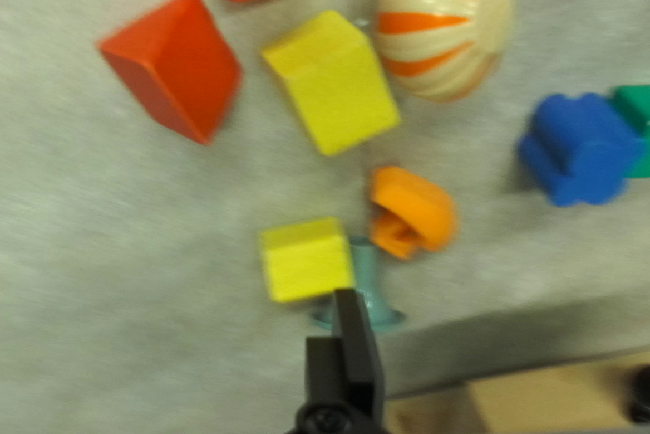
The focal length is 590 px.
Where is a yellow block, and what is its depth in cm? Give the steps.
Pixel: (322, 57)
Edge pixels: (302, 25), (368, 138)
Apparent size = √((368 - 302)² + (138 - 25)²) = 131 px
Physical size ≈ 4.9 cm
Depth = focal length · physical size / apparent size = 590 · 4.9 / 131 = 22.1 cm
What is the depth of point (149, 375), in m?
0.39
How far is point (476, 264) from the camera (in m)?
0.37
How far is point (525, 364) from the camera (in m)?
0.48
